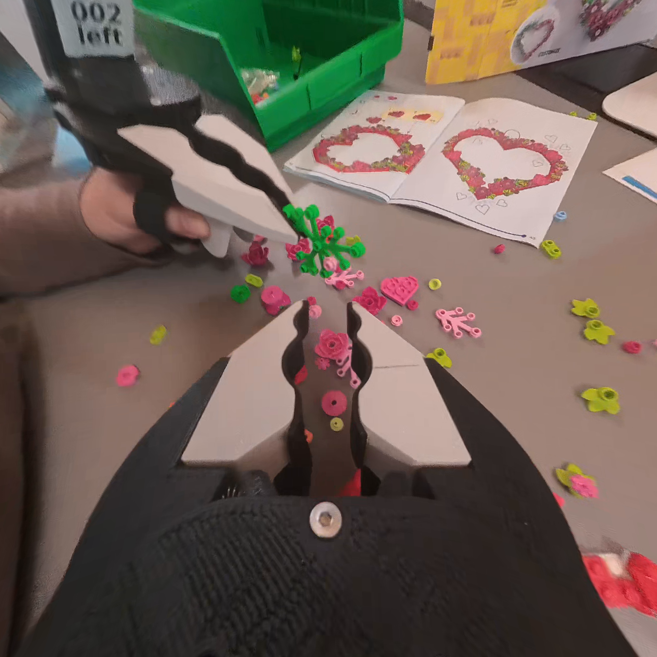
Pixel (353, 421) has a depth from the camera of 7.4 centimetres.
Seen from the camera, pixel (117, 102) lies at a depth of 14.3 centimetres.
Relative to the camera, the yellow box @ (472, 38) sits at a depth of 29.0 centimetres.
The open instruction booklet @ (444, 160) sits 25.7 centimetres from the camera.
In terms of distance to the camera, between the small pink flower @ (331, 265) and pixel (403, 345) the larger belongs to the small pink flower @ (331, 265).
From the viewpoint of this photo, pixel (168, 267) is 25.5 centimetres away.
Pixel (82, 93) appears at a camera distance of 14.0 centimetres.
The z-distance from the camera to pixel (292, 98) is 27.6 centimetres.
